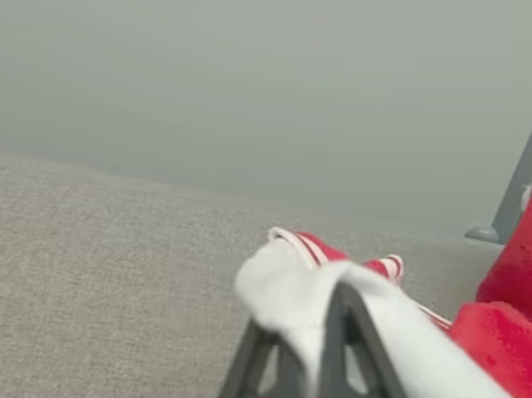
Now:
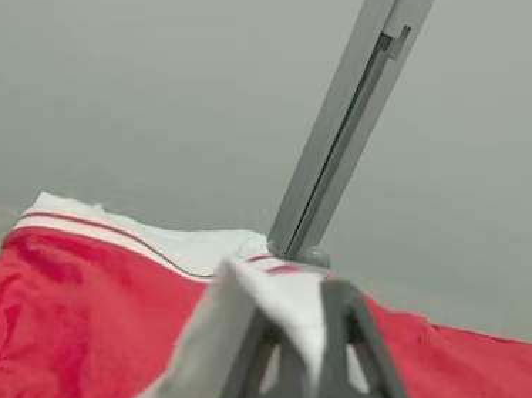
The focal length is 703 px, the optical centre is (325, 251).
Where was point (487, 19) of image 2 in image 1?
out of view
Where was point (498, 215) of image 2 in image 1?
out of view
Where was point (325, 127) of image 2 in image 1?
out of view
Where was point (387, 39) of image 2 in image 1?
out of view
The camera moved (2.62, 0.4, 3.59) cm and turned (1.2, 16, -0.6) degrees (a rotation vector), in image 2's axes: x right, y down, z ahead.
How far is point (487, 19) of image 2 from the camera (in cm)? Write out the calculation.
In image 1: out of view, so can't triangulate
Depth: about 71.6 cm
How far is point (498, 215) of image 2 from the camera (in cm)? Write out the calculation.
In image 1: out of view, so can't triangulate
Depth: about 84.6 cm
